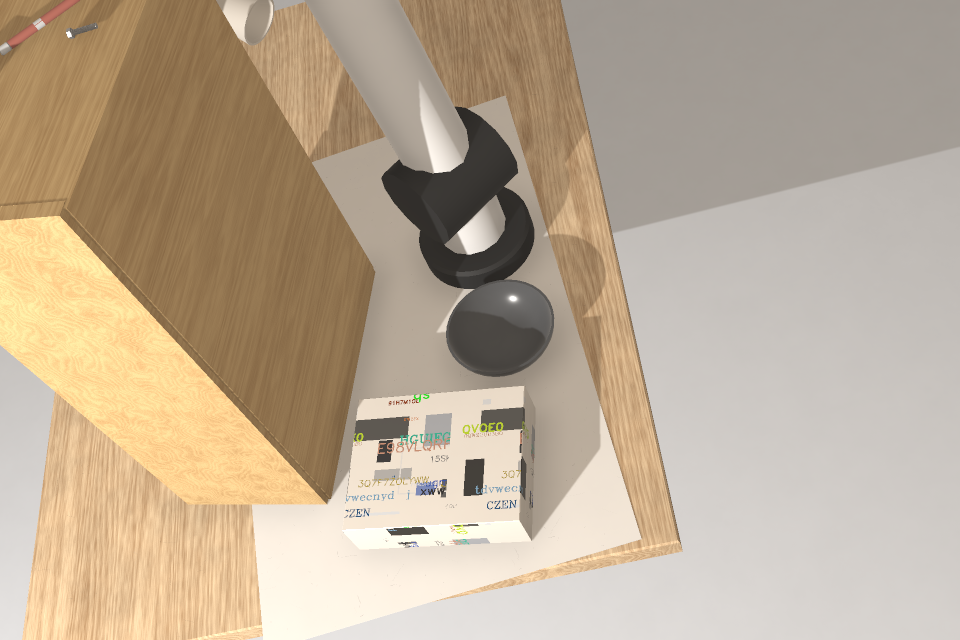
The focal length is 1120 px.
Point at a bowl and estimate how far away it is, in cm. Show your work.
Location: (500, 328)
Endpoints: (446, 328), (553, 328)
Size in pixels = 553 - 446 = 107 px
Actual size ≈ 12.4 cm
Distance = focal length × actual size / size in pixels = 1120 × 12.4 / 107 = 129.8 cm
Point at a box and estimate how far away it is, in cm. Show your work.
Location: (442, 469)
Endpoints: (350, 472), (533, 463)
Size in pixels = √((533 - 350)² + (472 - 463)²) = 183 px
Actual size ≈ 19.7 cm
Distance = focal length × actual size / size in pixels = 1120 × 19.7 / 183 = 120.6 cm
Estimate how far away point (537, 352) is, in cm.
124.4
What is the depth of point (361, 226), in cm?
146.6
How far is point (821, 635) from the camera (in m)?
1.69
